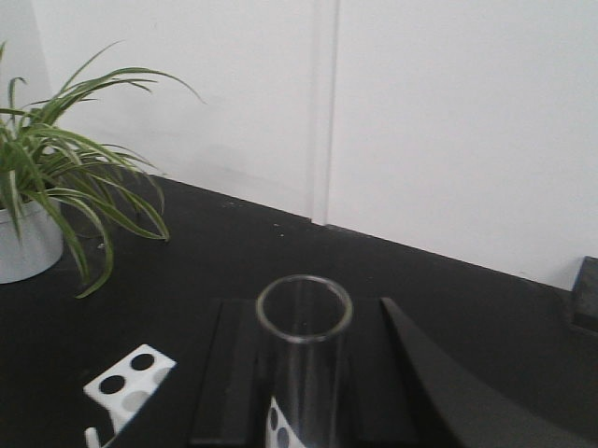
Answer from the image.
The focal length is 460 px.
[request] the depth at the point at (69, 23) in cm?
[reply] 103
[request] What's the length of the vector from the point at (427, 70) to the point at (413, 206) in cm?
[reply] 23
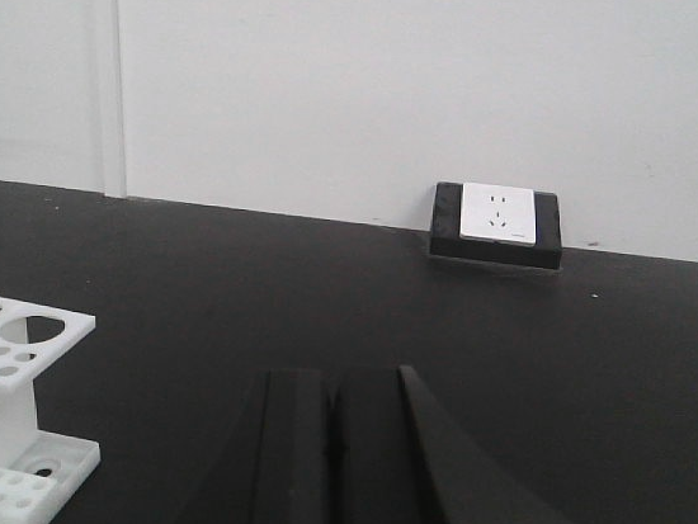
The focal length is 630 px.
[request] the depth at the point at (588, 190) in cm?
[reply] 77
[request] What's the length of the vector from the point at (588, 190) to the point at (589, 268) in cm?
[reply] 12
